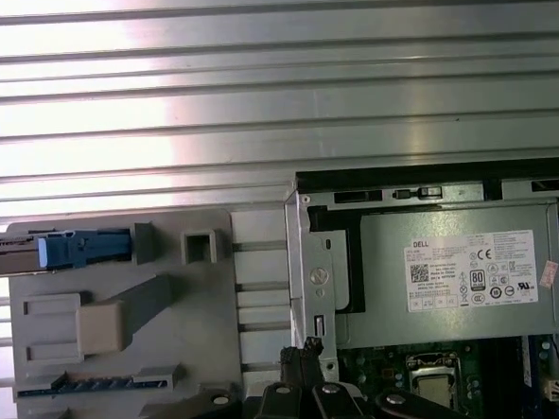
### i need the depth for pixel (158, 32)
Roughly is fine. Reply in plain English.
Estimated at 37 centimeters.

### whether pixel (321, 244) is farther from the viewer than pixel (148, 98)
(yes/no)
No

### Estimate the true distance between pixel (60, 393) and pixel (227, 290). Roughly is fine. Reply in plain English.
Around 17 centimeters, point to point.

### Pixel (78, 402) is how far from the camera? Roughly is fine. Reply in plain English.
About 35 centimeters.

